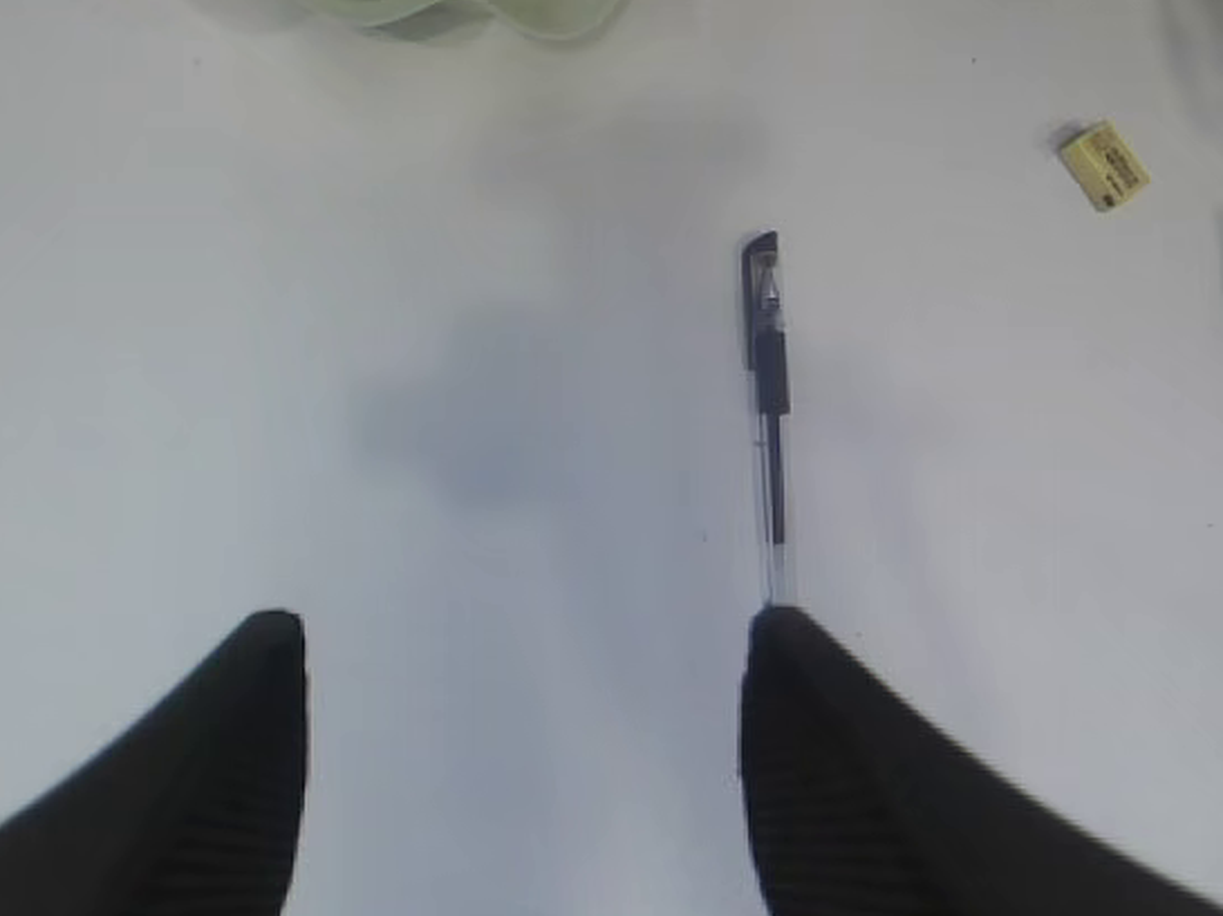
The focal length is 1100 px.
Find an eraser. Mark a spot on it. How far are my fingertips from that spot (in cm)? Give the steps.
Where the fingertips would meet: pixel (527, 687), depth ≈ 12.0 cm
Eraser: pixel (1105, 164), depth ≈ 45.2 cm
Ahead = object depth − fingertip depth = 45.2 − 12.0 = 33.2 cm
Right of the fingertips ≈ 24.1 cm
Down from the fingertips ≈ -12.7 cm
Straight-line distance = √(ahead² + right² + down²) = √(33.2² + 24.1² + (-12.7)²) = 42.9 cm
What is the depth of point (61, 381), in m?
0.33
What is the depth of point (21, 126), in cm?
34.6
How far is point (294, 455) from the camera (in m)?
0.34
